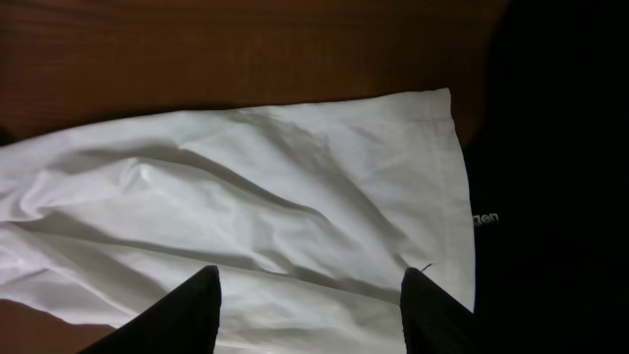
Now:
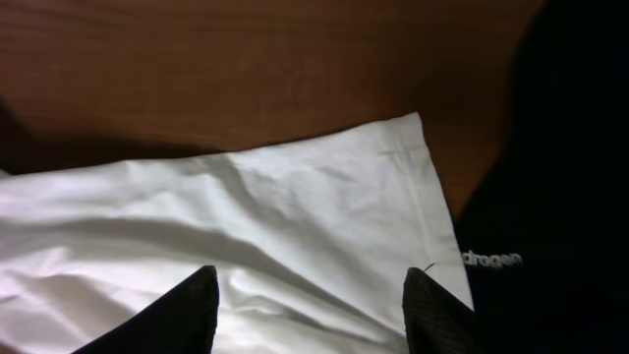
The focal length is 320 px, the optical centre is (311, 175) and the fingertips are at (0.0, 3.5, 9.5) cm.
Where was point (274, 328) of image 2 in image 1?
[285, 287]
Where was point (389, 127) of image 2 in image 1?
[422, 98]
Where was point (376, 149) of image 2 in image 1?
[407, 116]
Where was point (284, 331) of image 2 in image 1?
[294, 289]
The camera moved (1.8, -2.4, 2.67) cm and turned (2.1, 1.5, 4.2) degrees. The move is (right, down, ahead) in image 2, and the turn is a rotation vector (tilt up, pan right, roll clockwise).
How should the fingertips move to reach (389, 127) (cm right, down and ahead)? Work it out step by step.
Same point in image 1: (422, 98)
Lens distortion: small
Corrected for the turn = (422, 98) rotated by (-2.1, -1.5, -4.2) degrees = (406, 103)
Shift in y = 103 - 127 = -24 px
Pixels from centre = 103 - 175 = -72 px
Depth = (focal length * move down - pixels from centre * move ahead) / shift = (320 * (-2.4) - (-72) * 2.67) / (-24) = (-768 - (-192.24)) / (-24) = -575.76 / (-24) = 24.0 cm
Right of the camera = (x - centre x) * depth / focal length = (389 - 311) * 24.0 / 320 = 5.8 cm
Down from the camera = (y - centre y) * depth / focal length = (127 - 175) * 24.0 / 320 = -3.6 cm
From the fingertips = (right, down, depth) - fingertips = (5.8, -3.6, 24.0) - (0.0, 3.5, 9.5) = (5.8, -7.1, 14.5) cm
Between the fingers? no
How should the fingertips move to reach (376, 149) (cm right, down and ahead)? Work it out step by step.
Same point in image 1: (407, 116)
Lens distortion: small
Corrected for the turn = (407, 116) rotated by (-2.1, -1.5, -4.2) degrees = (393, 122)
Shift in y = 122 - 149 = -27 px
Pixels from centre = 122 - 175 = -53 px
Depth = (focal length * move down - pixels from centre * move ahead) / shift = (320 * (-2.4) - (-53) * 2.67) / (-27) = (-768 - (-141.51)) / (-27) = -626.49 / (-27) = 23.2 cm
Right of the camera = (x - centre x) * depth / focal length = (376 - 311) * 23.2 / 320 = 4.7 cm
Down from the camera = (y - centre y) * depth / focal length = (149 - 175) * 23.2 / 320 = -1.9 cm
From the fingertips = (right, down, depth) - fingertips = (4.7, -1.9, 23.2) - (0.0, 3.5, 9.5) = (4.7, -5.4, 13.7) cm
Between the fingers? no
